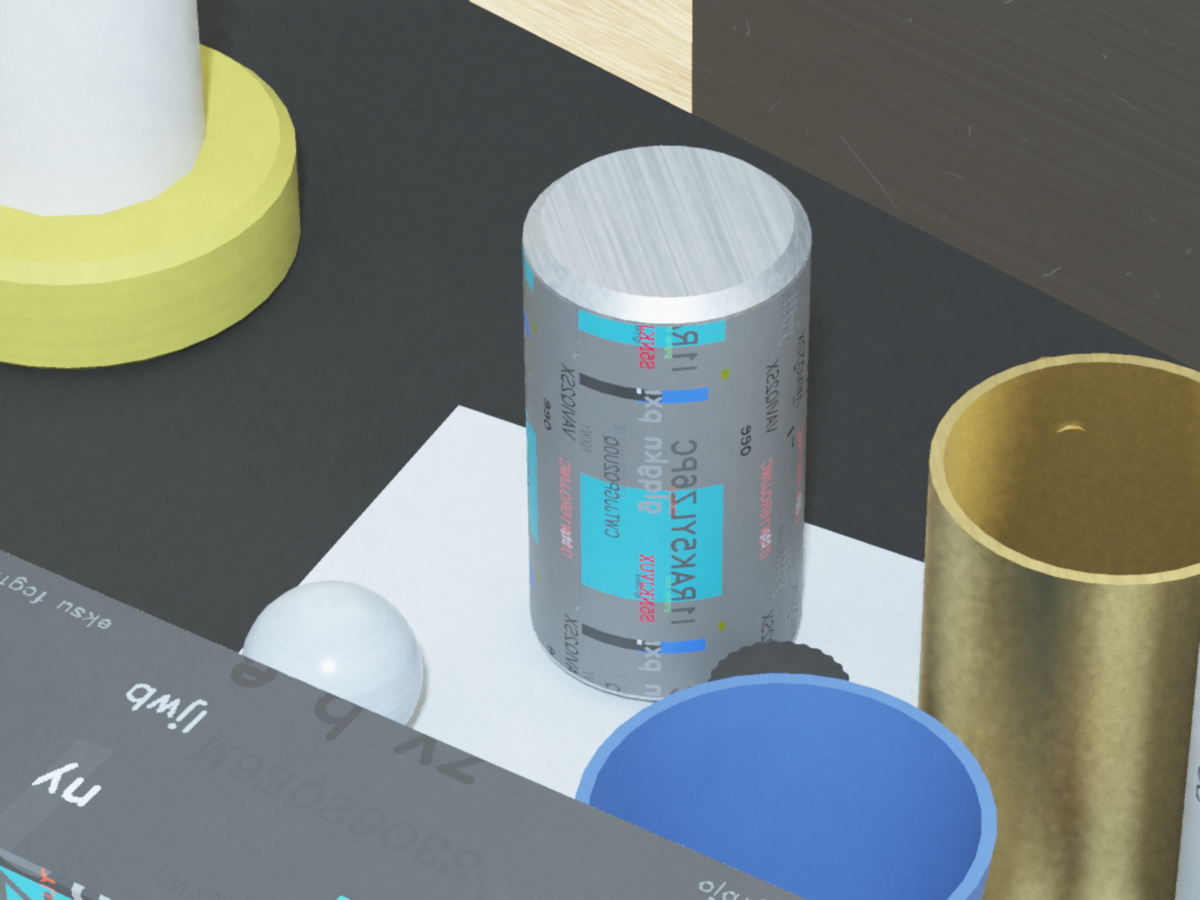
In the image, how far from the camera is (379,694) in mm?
1132

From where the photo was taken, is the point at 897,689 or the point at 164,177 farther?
the point at 164,177

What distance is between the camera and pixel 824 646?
1.187 metres

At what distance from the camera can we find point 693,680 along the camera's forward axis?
116.3 centimetres

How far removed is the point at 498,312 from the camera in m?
1.291

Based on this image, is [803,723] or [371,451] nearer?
[803,723]

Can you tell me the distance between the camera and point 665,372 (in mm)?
1102

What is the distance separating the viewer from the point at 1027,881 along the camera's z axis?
1090mm

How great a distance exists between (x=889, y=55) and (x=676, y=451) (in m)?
0.531

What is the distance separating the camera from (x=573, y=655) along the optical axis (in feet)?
3.834

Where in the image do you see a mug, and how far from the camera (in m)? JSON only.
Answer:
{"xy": [1067, 643], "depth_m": 1.043}

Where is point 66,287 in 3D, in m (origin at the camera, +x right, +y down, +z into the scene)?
(-0.136, -0.042, 1.251)

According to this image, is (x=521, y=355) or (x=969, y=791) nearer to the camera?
(x=969, y=791)

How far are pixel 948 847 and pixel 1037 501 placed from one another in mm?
130

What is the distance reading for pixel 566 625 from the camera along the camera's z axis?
116.4 cm

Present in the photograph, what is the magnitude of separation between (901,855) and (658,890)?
0.312 metres

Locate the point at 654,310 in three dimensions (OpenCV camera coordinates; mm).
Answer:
(12, -31, 1094)

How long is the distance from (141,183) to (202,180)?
1.8 cm
